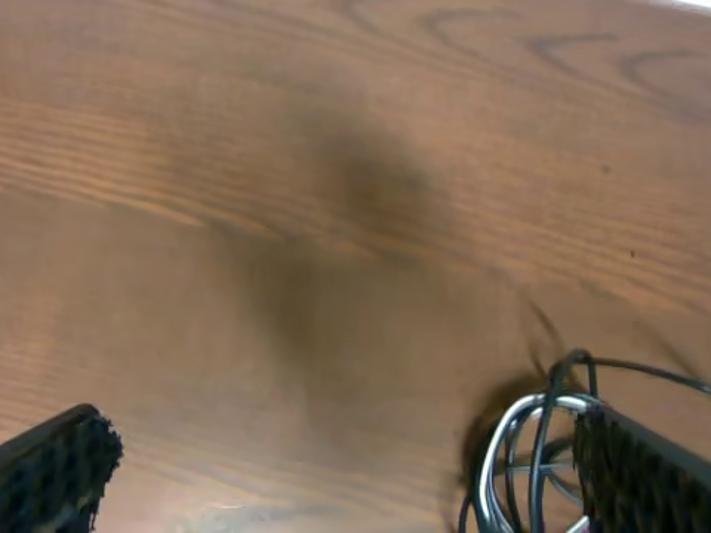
[INFO] farther from lens, the spot at x=563, y=461 or the spot at x=74, y=51: spot at x=74, y=51
[INFO] range offset the spot at x=695, y=58 behind the spot at x=264, y=148 (cm): 9.3
[INFO] the spot at x=276, y=113 camera depth (cm): 40.9
[INFO] distance the spot at x=286, y=193 to the spot at x=695, y=58 (cm): 43.8
[INFO] measured depth of the spot at x=286, y=193 (cm): 38.5
[INFO] the spot at x=571, y=301 distance to camera (cm): 38.5
